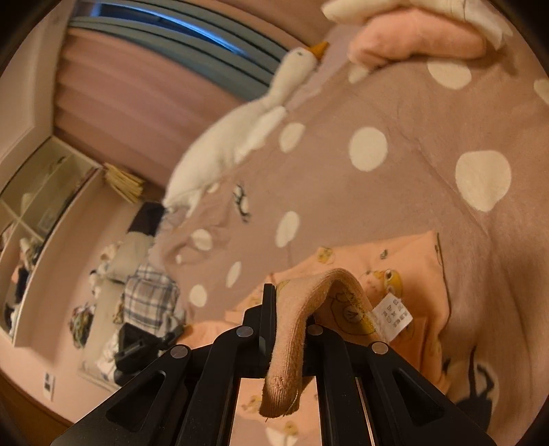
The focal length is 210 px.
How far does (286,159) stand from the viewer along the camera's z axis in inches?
14.96

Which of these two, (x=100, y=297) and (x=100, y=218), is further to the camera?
(x=100, y=218)

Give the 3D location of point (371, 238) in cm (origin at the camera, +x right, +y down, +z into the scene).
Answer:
(10.7, 0.2, 21.5)

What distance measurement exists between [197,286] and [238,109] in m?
0.57

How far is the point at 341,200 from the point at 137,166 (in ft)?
4.89

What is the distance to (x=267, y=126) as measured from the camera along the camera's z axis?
1.679ft

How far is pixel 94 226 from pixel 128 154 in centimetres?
59.2

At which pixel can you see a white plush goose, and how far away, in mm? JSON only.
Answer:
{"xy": [240, 130], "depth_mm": 564}

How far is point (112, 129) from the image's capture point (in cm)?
97.0

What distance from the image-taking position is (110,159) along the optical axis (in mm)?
1139

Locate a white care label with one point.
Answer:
(390, 314)

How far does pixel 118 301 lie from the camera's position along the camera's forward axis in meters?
0.86

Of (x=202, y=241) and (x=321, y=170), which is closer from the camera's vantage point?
(x=321, y=170)

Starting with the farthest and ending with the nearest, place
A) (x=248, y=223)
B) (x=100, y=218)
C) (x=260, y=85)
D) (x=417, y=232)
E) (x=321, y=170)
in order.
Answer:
(x=100, y=218) → (x=260, y=85) → (x=248, y=223) → (x=321, y=170) → (x=417, y=232)

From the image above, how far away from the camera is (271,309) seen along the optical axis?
0.304ft

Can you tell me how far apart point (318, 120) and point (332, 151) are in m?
0.07

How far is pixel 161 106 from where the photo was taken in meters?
0.91

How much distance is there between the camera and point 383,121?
0.760 ft

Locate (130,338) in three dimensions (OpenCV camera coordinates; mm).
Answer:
(-218, 155, 242)
